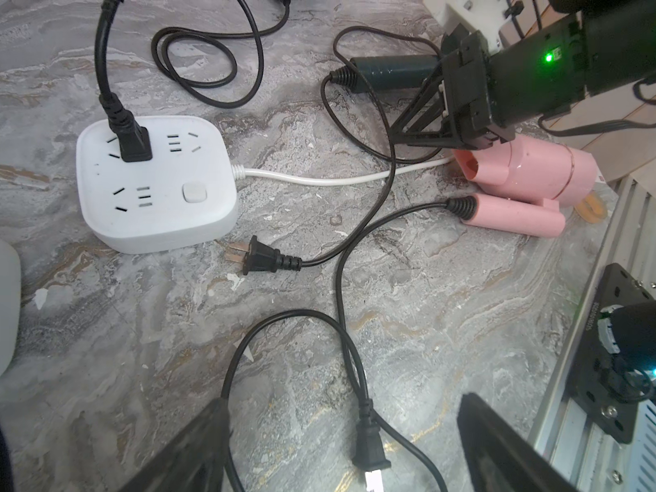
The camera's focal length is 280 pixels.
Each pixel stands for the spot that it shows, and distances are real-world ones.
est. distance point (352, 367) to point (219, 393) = 9.4 cm
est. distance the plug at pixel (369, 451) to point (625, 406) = 27.5 cm
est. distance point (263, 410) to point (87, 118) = 26.2 cm
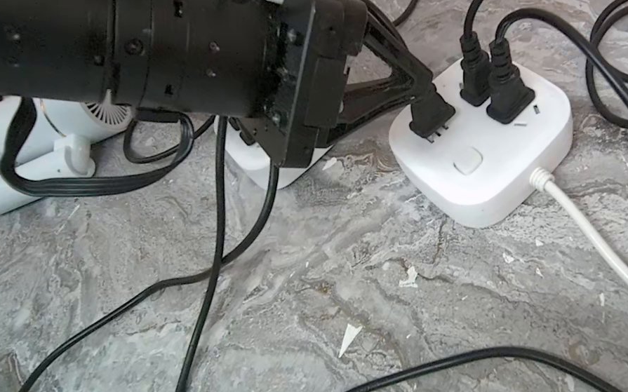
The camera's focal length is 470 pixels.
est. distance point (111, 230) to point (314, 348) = 24.8 cm
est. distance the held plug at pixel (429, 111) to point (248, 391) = 19.5 cm
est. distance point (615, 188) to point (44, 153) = 51.3 cm
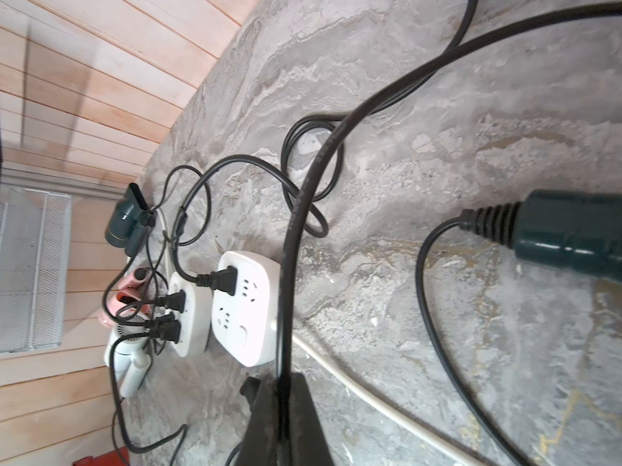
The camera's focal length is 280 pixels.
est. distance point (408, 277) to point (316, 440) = 14.8 cm
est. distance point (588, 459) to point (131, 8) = 59.0 cm
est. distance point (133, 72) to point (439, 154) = 52.2 cm
